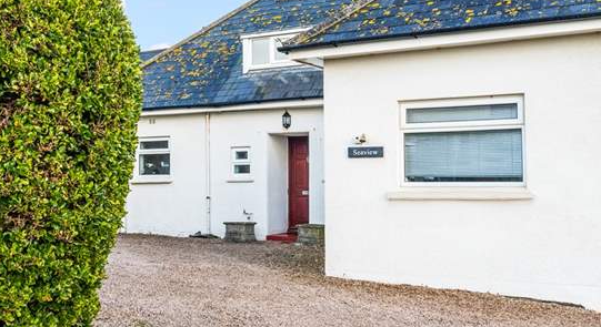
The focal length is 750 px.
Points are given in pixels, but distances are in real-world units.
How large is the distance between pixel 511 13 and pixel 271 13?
872cm

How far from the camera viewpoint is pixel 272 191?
53.5 feet

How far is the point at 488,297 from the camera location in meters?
10.4

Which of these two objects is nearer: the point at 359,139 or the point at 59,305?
the point at 59,305

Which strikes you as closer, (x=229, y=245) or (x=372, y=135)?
(x=372, y=135)

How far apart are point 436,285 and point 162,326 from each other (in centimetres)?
475

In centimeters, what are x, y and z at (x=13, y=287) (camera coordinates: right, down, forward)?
(-187, 82, 472)

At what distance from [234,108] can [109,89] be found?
36.4 feet

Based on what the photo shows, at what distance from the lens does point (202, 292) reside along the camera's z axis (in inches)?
370

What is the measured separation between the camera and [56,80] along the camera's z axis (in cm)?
488

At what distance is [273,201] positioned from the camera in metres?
16.4

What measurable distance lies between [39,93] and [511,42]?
722cm

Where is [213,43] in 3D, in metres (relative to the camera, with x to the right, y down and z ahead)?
(-2.20, -3.02, 18.86)

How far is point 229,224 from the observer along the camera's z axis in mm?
16355

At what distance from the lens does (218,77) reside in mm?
17433

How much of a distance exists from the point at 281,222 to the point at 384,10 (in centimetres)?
654

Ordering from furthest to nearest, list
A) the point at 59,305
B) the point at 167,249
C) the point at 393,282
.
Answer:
1. the point at 167,249
2. the point at 393,282
3. the point at 59,305

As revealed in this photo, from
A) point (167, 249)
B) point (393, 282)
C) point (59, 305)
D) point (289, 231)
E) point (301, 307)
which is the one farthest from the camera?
point (289, 231)

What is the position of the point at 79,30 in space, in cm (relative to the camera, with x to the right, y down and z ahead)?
(-157, -95, 518)

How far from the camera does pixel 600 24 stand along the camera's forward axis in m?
9.88

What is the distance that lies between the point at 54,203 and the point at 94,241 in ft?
1.67

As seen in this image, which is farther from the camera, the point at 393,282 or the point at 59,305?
the point at 393,282

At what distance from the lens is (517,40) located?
10344 millimetres
